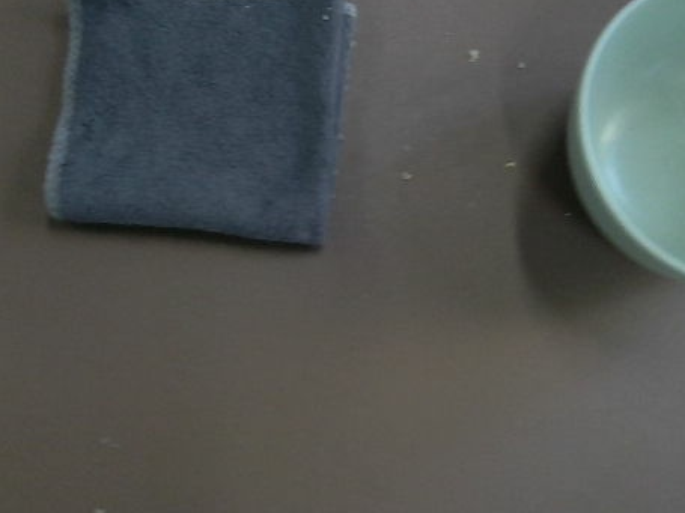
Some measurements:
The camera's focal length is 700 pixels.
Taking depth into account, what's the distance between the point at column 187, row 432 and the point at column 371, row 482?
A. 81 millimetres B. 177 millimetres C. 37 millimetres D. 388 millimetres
A. 81 millimetres
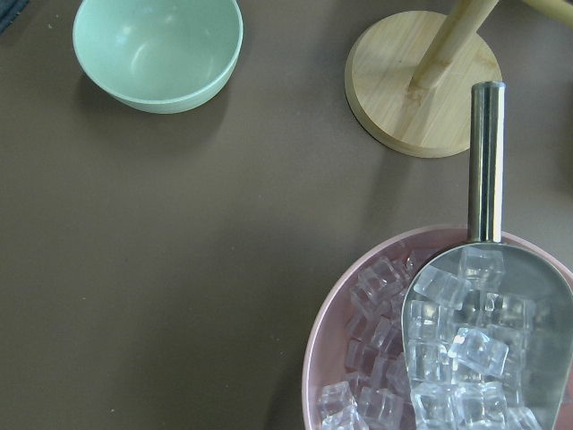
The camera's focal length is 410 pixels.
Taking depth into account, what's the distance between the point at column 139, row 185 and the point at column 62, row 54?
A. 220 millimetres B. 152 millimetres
B. 152 millimetres
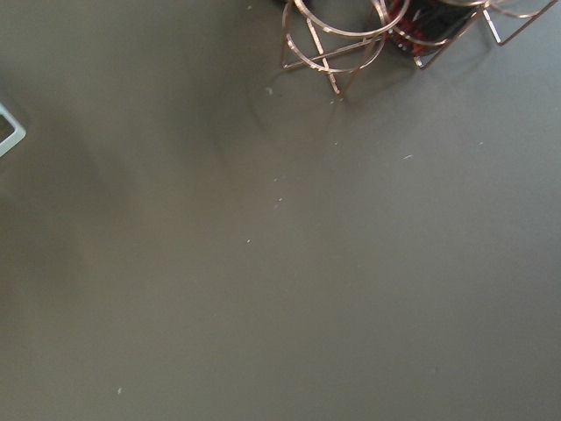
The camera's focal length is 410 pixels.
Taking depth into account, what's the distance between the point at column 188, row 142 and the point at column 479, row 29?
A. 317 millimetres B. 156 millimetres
A. 317 millimetres
